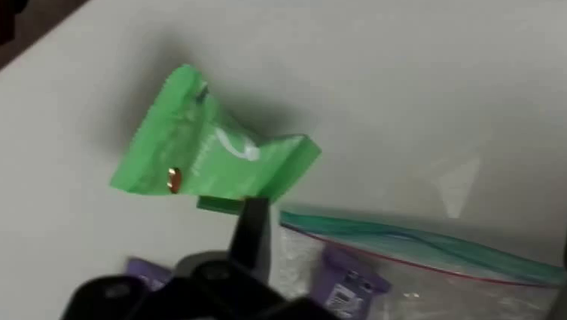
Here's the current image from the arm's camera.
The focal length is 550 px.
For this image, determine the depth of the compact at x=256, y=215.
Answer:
Compact not found
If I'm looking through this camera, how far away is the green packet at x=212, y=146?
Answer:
Roughly 11.6 inches
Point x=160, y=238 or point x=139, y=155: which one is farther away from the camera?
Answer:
Point x=160, y=238
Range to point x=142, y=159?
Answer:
Roughly 12.5 inches
